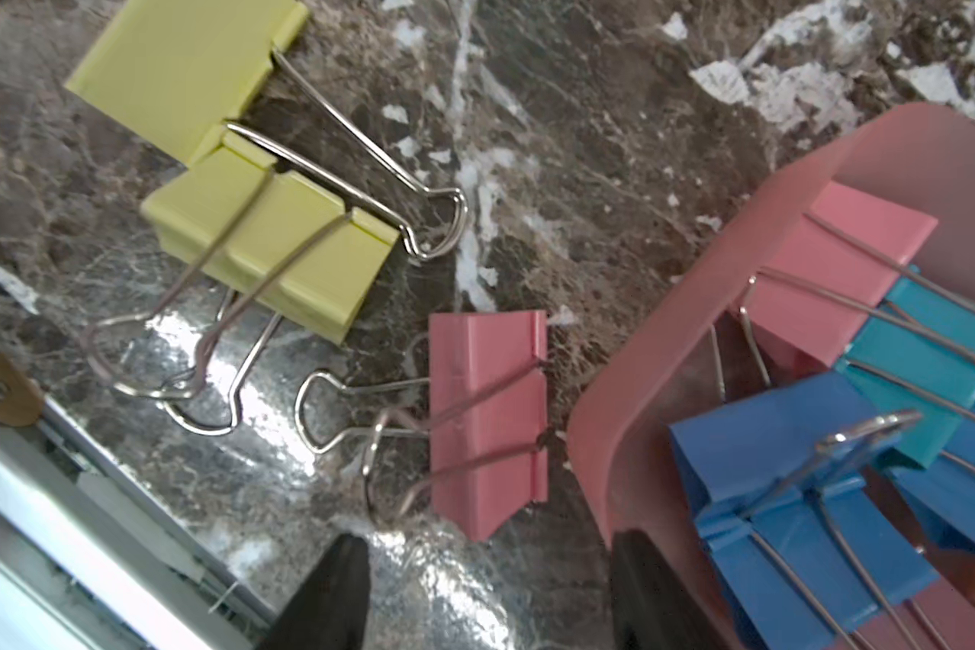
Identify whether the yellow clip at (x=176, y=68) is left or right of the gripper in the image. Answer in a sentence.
With the gripper as reference, the yellow clip at (x=176, y=68) sits to the left.

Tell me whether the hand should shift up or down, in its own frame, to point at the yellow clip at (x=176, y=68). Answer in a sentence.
To aim directly at the yellow clip at (x=176, y=68), the end effector must shift, in its own frame, up.

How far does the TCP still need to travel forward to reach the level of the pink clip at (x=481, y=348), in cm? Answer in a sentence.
Ignoring sideways offset, the pink clip at (x=481, y=348) is ahead of the fingertips along the gripper's pointing direction by 4.2 centimetres.

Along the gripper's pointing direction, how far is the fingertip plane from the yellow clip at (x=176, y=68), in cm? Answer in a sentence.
The fingertips would come level with the yellow clip at (x=176, y=68) after a forward move of 6.5 centimetres.

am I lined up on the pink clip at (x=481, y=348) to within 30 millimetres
yes

